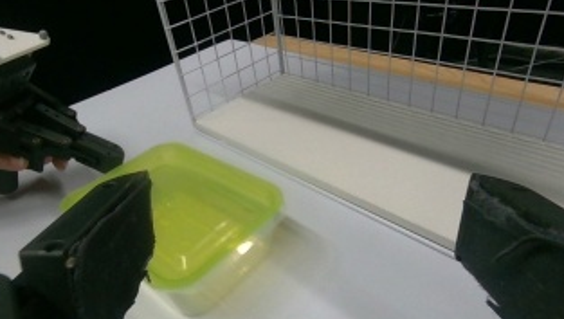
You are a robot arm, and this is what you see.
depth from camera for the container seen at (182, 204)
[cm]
34.9

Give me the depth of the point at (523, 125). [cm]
39.1

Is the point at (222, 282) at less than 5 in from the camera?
nope

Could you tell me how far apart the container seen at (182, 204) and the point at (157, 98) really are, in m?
0.257

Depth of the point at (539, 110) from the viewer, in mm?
415

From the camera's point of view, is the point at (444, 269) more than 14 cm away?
yep

